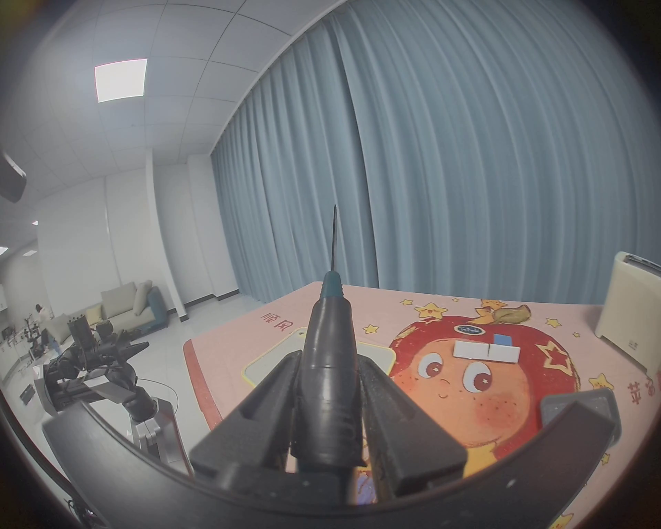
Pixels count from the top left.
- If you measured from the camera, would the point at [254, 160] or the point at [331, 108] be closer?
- the point at [331, 108]
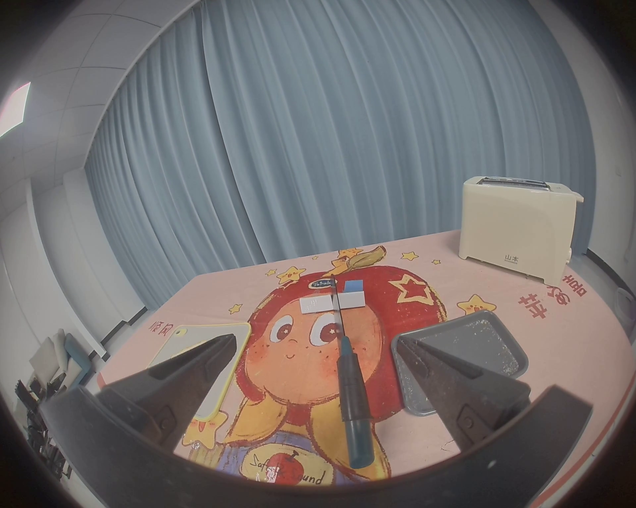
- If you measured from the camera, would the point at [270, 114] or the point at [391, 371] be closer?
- the point at [391, 371]
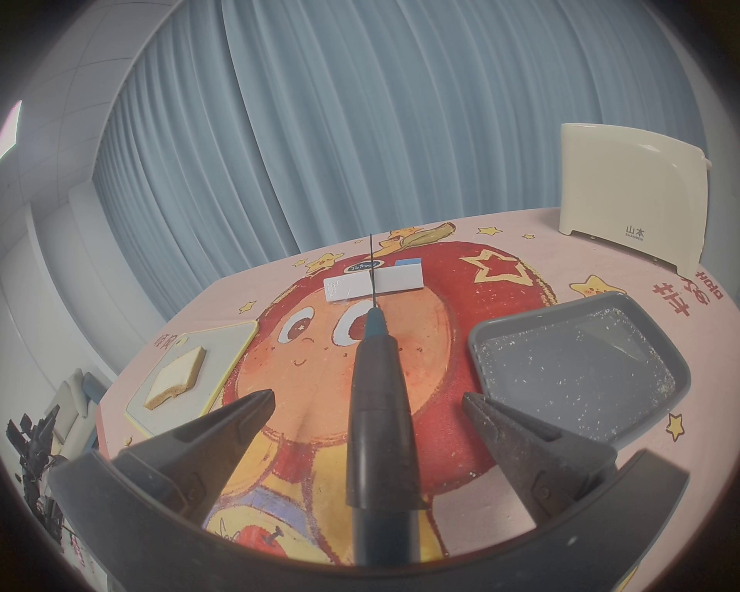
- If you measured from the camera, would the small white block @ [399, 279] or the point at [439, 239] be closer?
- the small white block @ [399, 279]
